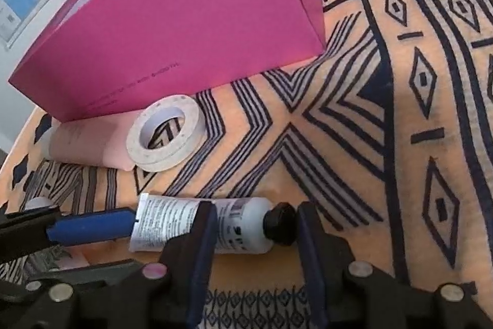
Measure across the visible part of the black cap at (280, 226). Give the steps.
Physical span ≈ 1.7 cm
Endpoints: (280, 203), (280, 245)
Apparent span = 245 - 203 = 42 px
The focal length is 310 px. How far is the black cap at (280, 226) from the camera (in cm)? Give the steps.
Depth = focal length * physical span / apparent span = 310 * 1.7 / 42 = 12.5 cm
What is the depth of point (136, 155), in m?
0.20
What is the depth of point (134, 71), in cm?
21.6
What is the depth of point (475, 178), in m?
0.10
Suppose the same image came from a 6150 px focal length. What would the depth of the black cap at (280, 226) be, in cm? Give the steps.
Depth = focal length * physical span / apparent span = 6150 * 1.7 / 42 = 248.9 cm
